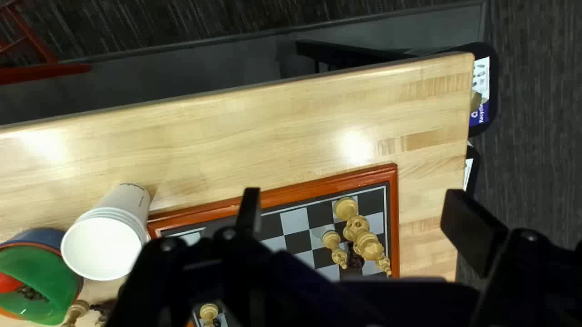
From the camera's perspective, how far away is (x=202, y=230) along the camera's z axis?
1.561ft

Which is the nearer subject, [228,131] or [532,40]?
[228,131]

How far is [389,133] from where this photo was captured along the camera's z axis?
0.486 metres

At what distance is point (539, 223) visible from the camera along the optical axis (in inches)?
81.88

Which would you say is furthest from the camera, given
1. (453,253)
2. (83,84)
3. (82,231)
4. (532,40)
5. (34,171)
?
(532,40)

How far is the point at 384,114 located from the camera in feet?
1.547

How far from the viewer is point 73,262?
355 millimetres

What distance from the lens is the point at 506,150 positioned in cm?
180.0

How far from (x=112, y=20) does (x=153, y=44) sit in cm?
15.3

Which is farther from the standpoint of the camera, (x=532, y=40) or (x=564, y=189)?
(x=564, y=189)

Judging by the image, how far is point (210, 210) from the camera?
18.35 inches

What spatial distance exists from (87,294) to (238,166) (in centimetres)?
30.2

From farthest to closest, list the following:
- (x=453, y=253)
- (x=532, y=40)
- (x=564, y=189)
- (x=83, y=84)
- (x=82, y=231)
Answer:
(x=564, y=189)
(x=532, y=40)
(x=83, y=84)
(x=453, y=253)
(x=82, y=231)

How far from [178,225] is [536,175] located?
2125 millimetres

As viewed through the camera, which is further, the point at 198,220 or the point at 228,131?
the point at 198,220

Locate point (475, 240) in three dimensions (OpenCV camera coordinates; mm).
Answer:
(73, 31, 132)

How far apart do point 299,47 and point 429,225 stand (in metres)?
0.990

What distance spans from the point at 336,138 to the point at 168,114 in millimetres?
224

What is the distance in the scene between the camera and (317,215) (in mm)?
498

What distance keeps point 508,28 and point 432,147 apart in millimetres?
1423

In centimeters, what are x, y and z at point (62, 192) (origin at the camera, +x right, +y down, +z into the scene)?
(-29.2, 3.7, 42.6)

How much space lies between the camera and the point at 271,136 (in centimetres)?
44.9

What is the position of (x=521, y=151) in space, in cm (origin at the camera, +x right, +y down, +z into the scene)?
(125.8, -6.5, 182.6)
